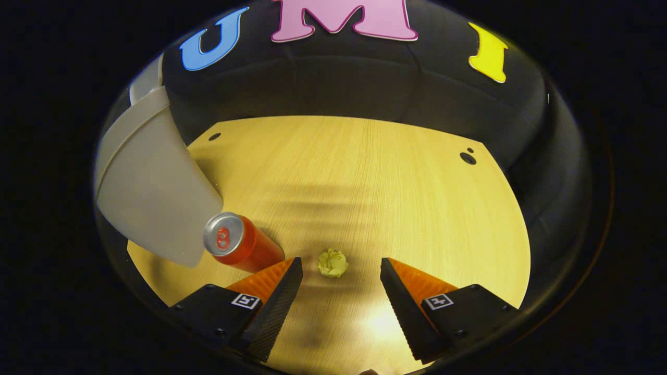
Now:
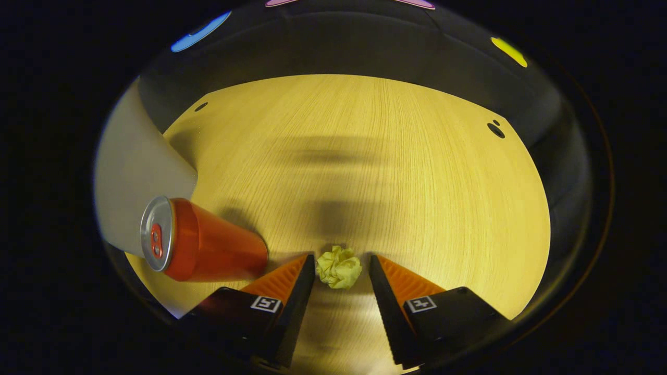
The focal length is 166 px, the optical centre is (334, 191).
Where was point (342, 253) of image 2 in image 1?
[336, 254]
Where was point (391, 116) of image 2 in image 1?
[375, 157]
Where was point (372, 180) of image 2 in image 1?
[358, 207]
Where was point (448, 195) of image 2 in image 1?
[416, 215]
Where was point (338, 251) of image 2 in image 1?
[334, 253]
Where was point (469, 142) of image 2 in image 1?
[441, 171]
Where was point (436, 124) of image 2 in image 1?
[412, 159]
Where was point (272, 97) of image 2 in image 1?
[280, 138]
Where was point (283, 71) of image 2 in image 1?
[288, 110]
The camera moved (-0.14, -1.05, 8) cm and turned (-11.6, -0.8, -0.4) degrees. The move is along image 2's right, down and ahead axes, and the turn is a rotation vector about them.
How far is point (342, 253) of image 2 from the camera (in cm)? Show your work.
In image 1: (336, 254)
Lens distortion: too large to triangulate
Depth by eye: about 13.1 cm
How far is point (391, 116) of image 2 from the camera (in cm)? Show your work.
In image 1: (375, 157)
Lens distortion: too large to triangulate
Depth by eye: about 24.2 cm
